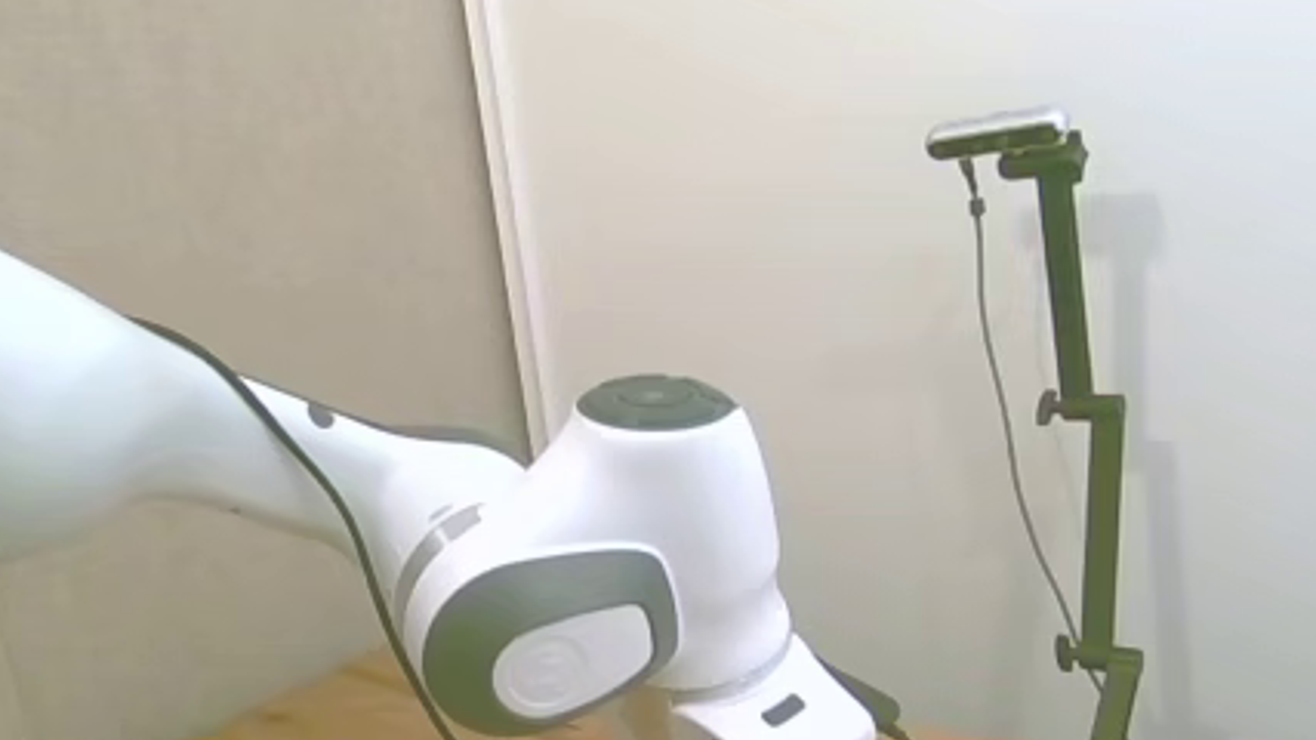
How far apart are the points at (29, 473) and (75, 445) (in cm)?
1.7
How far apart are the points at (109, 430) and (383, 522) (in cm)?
17.0
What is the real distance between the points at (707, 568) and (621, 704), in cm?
17.6
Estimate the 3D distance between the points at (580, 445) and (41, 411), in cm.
20.7
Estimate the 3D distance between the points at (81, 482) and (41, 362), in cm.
4.4
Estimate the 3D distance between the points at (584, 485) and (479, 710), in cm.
10.2
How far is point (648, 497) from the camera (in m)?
0.501
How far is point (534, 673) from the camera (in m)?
0.492
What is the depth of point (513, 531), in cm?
49.7
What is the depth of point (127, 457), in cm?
43.0
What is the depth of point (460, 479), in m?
0.553
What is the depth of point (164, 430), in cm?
46.7
